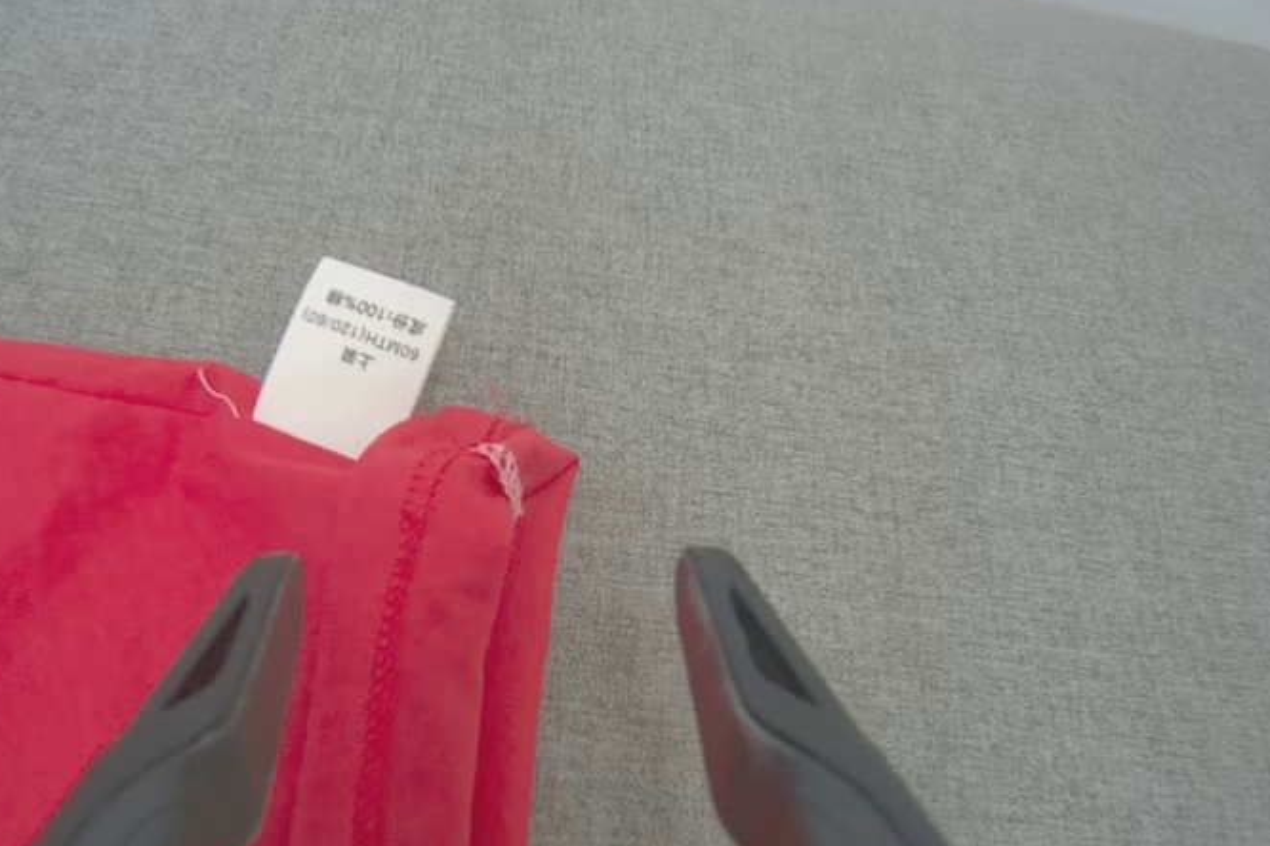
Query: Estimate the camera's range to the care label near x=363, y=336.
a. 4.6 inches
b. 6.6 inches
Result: b
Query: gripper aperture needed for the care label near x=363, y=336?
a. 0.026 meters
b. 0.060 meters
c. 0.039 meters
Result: a
